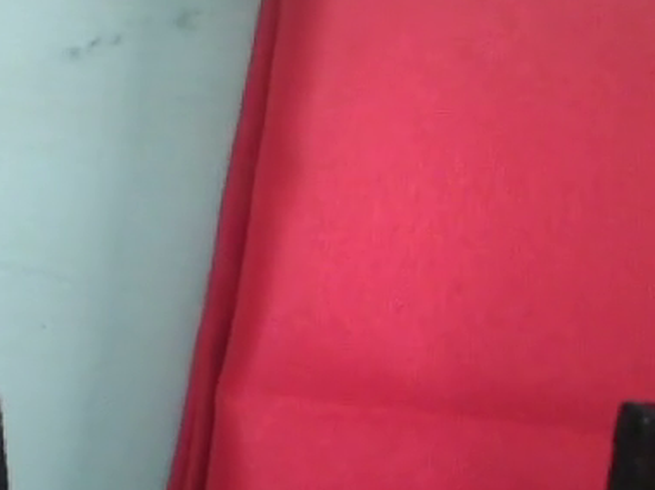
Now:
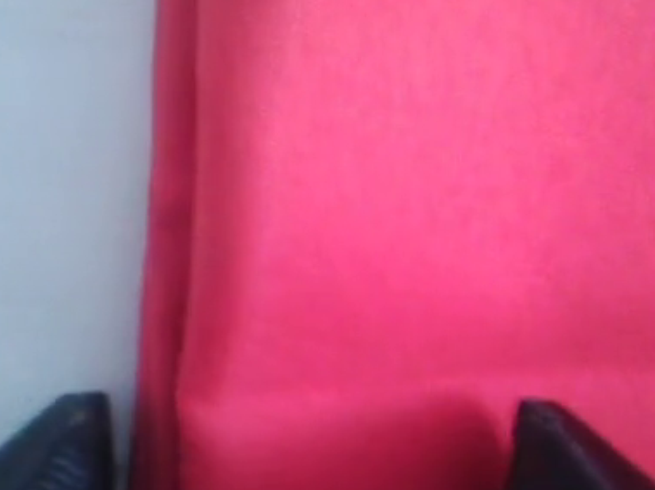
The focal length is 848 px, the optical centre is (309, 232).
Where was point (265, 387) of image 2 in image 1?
[273, 406]
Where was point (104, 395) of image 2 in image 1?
moved
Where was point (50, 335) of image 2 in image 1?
[144, 369]
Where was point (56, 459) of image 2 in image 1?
on the gripper
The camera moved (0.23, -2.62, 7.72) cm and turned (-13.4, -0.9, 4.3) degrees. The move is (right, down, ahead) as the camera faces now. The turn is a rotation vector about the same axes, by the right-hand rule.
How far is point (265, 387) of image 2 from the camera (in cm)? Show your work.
Same point in image 1: (273, 406)
Lens distortion: small
Corrected for the turn = (273, 406) rotated by (13.4, 0.9, -4.3) degrees = (292, 207)
Shift in y = 207 - 387 = -180 px
Pixels from centre = 207 - 232 = -25 px
Depth = (focal length * move down - pixels from centre * move ahead) / shift = (848 * (-2.62) - (-25) * 7.72) / (-180) = (-2221.76 - (-193)) / (-180) = -2028.76 / (-180) = 11.3 cm
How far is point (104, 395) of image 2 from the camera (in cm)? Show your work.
Same point in image 1: it moved, so can't triangulate
Estimated depth ~ 11.8 cm
